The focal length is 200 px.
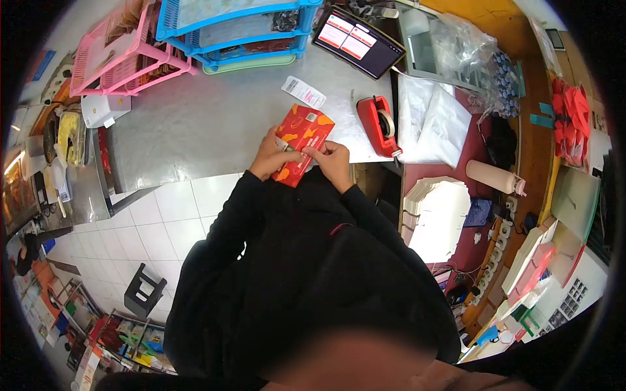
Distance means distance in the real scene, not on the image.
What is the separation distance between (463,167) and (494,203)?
0.446 meters

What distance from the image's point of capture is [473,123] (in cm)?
60.2

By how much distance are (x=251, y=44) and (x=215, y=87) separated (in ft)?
0.592

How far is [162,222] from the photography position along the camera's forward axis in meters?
1.459

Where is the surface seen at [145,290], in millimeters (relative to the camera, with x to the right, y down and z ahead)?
(-2041, 1119, 1650)

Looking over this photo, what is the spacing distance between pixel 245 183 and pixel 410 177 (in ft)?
1.891

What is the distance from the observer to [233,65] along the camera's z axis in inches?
19.47

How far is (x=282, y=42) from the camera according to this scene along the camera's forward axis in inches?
18.82

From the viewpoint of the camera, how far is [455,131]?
608mm

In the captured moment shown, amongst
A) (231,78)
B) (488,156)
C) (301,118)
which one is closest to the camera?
(301,118)

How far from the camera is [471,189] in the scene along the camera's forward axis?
2.406 feet

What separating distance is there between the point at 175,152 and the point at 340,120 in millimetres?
585

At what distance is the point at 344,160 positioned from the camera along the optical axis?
1.423 ft

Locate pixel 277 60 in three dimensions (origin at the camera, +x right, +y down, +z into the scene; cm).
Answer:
(-10.6, -43.9, 51.1)

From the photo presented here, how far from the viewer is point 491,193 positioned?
76.3 cm

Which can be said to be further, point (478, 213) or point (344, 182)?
point (478, 213)

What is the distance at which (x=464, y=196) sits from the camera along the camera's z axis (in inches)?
25.46

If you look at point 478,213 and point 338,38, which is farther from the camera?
point 478,213

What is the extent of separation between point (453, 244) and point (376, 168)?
28.46 inches

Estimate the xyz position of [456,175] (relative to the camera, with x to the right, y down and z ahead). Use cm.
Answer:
(62.2, -10.7, 68.6)

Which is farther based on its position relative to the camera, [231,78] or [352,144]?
[352,144]

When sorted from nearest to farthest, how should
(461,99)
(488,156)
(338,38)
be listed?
(338,38), (461,99), (488,156)

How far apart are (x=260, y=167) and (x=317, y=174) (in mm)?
177
